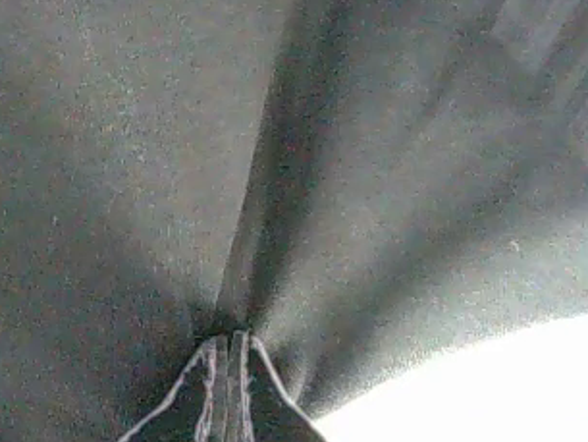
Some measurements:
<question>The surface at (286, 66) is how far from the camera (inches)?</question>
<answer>Around 6.3 inches.</answer>
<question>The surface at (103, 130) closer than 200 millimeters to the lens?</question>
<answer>Yep.</answer>
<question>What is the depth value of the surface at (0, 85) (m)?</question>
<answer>Around 0.132 meters.</answer>
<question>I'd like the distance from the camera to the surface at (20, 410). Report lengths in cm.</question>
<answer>Around 15.8 centimeters.</answer>
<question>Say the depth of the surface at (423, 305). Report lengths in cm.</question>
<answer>Around 19.8 centimeters.</answer>
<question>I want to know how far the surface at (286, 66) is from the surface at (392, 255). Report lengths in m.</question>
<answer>Around 0.056 meters.</answer>
